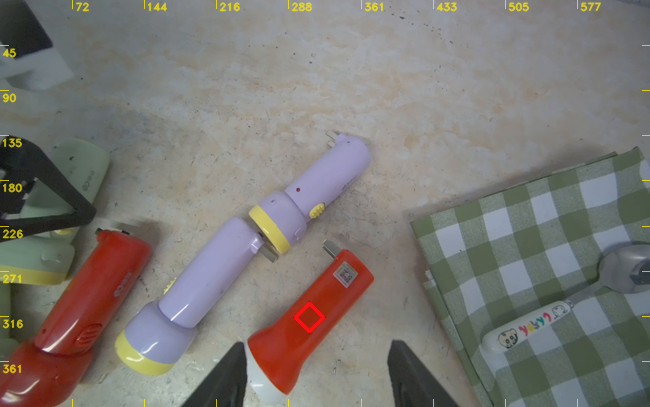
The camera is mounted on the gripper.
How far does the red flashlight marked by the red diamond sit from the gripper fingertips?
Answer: 81mm.
